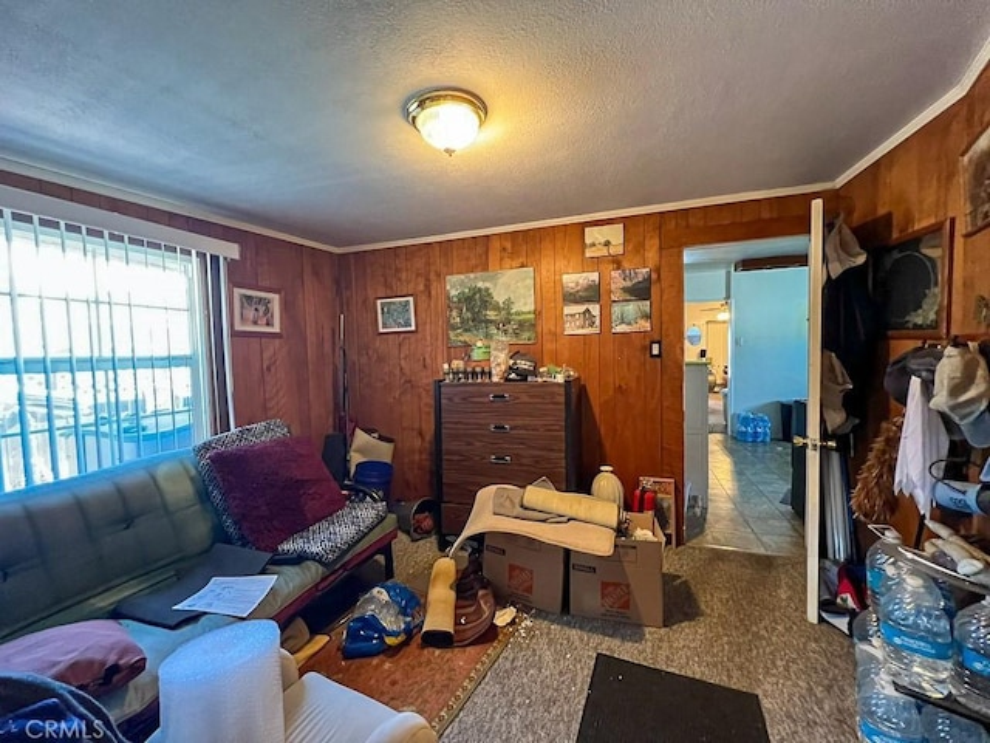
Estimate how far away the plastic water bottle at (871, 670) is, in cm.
164.6
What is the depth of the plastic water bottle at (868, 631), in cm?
188.0
